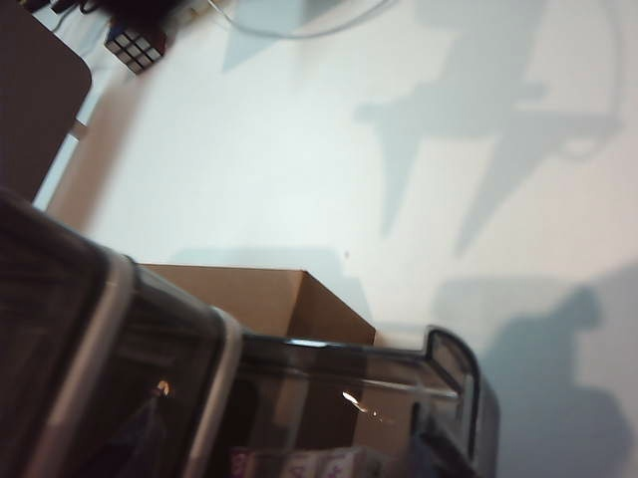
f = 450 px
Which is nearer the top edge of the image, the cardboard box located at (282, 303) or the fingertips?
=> The cardboard box located at (282, 303) is closer to the top edge than the fingertips.
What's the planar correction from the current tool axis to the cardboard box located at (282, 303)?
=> Shift 1 cm to the left and 6 cm down.
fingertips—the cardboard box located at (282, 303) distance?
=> 13 cm, roughly.
